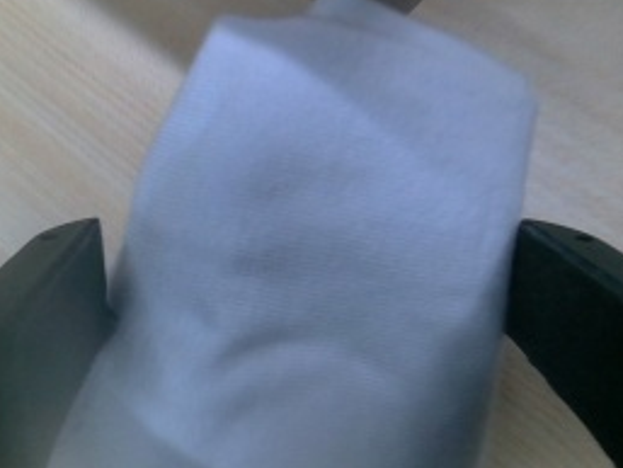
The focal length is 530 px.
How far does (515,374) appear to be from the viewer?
0.413 ft

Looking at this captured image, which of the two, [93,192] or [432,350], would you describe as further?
[93,192]

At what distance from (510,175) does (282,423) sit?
56mm

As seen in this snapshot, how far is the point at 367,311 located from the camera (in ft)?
0.286

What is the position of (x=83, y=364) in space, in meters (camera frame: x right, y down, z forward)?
(-0.038, 0.022, 0.085)

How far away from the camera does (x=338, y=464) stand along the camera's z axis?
3.42 inches

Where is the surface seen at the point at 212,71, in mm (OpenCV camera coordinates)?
(-17, -27, 86)

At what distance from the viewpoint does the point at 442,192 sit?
0.088 meters

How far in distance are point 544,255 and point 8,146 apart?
0.417 feet

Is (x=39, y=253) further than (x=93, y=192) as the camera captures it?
No

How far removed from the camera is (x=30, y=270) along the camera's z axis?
7.3cm

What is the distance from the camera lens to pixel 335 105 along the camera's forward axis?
8.5 centimetres

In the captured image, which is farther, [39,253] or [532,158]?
[532,158]

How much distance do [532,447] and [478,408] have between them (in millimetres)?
42

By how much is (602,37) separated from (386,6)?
4.8 cm

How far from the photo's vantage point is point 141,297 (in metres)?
0.090

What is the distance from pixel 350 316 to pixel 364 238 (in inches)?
0.51

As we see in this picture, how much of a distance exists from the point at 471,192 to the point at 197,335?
5.1cm

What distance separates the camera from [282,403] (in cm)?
8.7

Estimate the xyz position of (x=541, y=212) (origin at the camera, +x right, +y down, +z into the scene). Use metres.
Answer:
(0.051, -0.005, 0.124)

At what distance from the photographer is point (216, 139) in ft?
0.281
